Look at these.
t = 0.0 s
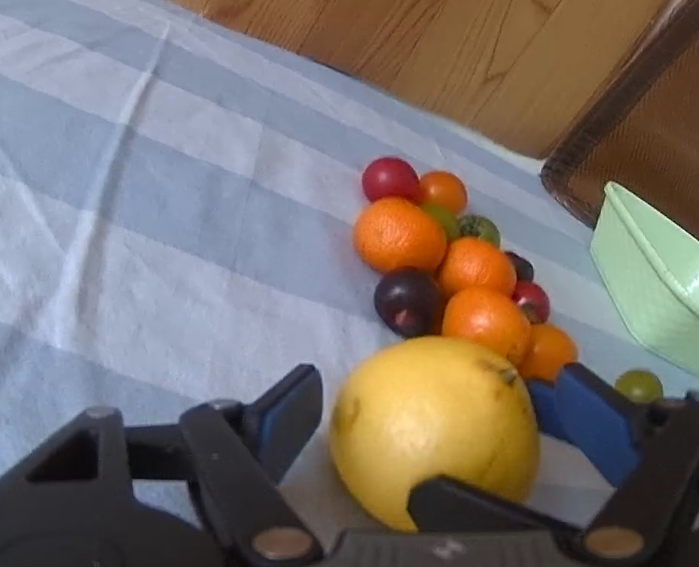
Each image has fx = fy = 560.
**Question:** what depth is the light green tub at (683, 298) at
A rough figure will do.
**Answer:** 30 centimetres

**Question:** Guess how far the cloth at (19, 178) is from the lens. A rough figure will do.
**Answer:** 18 centimetres

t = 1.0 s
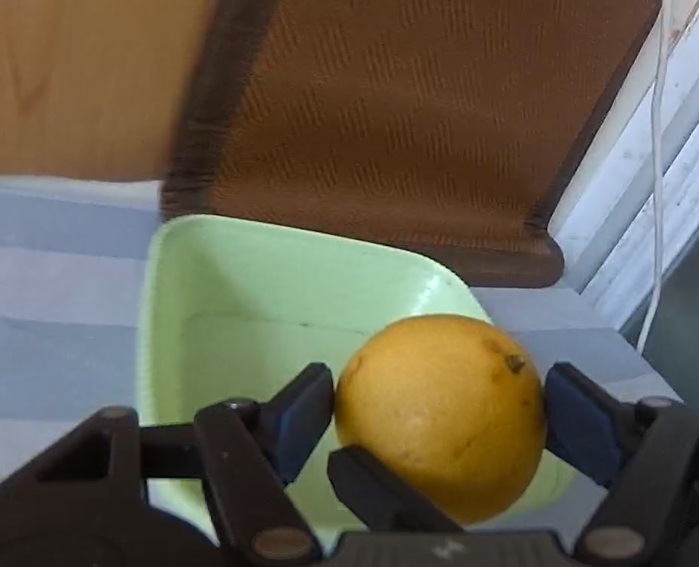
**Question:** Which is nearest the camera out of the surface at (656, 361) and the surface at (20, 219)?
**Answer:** the surface at (20, 219)

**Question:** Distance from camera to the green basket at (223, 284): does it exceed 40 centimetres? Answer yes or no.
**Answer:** no

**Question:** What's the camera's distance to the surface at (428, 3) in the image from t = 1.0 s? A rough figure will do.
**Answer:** 33 centimetres

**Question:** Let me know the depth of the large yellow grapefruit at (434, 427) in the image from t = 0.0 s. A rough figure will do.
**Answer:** 14 centimetres

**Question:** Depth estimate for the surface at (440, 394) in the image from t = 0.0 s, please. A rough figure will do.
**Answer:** 14 centimetres

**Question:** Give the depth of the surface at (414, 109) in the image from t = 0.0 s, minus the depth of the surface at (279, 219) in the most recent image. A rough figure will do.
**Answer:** 9 centimetres

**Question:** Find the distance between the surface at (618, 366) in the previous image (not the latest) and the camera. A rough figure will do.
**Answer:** 31 centimetres

